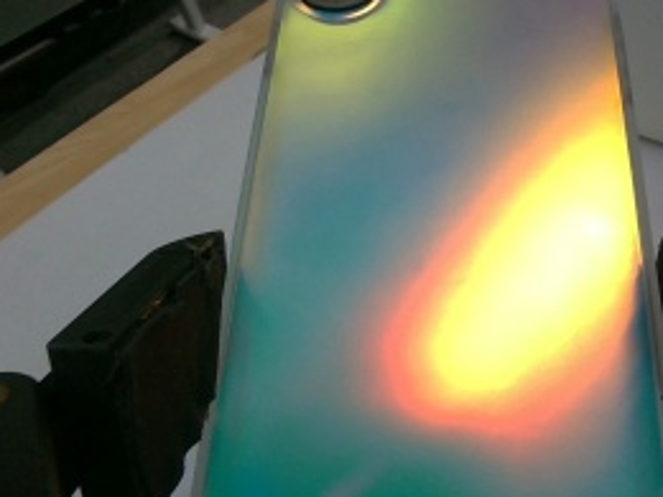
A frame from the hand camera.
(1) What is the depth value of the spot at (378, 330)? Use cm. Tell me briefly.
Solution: The spot at (378, 330) sits 8.3 cm from the camera.
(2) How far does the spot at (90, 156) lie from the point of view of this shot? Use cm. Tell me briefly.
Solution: Seen from the camera, the spot at (90, 156) lies at a depth of 42.4 cm.
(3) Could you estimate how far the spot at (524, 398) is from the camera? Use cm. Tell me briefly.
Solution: The distance between the lens and the spot at (524, 398) is 7.7 cm.
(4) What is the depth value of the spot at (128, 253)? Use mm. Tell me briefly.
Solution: Seen from the camera, the spot at (128, 253) lies at a depth of 318 mm.
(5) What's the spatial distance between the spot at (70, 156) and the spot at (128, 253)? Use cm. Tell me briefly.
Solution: The spot at (128, 253) lies at a distance from the spot at (70, 156) of about 15.5 cm.
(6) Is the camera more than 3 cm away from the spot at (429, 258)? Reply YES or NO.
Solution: YES
